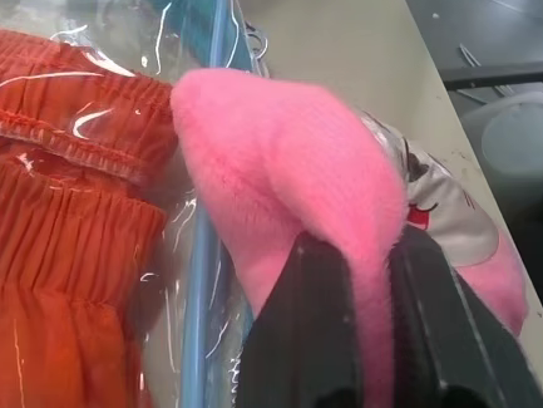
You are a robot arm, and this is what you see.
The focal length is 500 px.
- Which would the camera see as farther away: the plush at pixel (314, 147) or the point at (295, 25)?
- Out of the plush at pixel (314, 147) and the point at (295, 25), the one further from the camera is the point at (295, 25).
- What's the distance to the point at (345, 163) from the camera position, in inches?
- From where the picture was taken, the point at (345, 163) is about 3.2 in away.
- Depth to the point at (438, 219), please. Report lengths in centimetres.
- The camera sees the point at (438, 219) at a depth of 10.6 cm.
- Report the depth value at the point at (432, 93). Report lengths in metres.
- Measured from the camera, the point at (432, 93) is 0.195 m away.
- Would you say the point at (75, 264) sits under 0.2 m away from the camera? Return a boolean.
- true
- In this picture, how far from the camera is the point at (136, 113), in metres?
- The range from the camera to the point at (136, 113) is 0.142 m.
